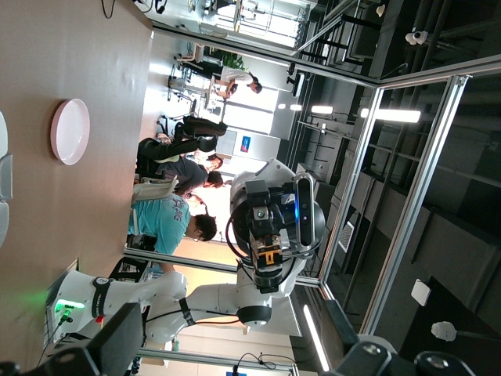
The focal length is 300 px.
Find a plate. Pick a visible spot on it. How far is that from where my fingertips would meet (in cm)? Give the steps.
Where the fingertips would meet: at (234, 306), depth ≈ 16.4 cm
Plate: at (70, 129), depth ≈ 84.3 cm
Ahead = object depth − fingertip depth = 84.3 − 16.4 = 67.9 cm
Right of the fingertips ≈ -50.0 cm
Down from the fingertips ≈ -23.5 cm
Total distance = √(ahead² + right² + down²) = √(67.9² + (-50.0)² + (-23.5)²) = 87.5 cm
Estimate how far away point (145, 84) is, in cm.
150.5
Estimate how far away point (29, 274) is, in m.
0.779
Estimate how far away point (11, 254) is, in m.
0.690
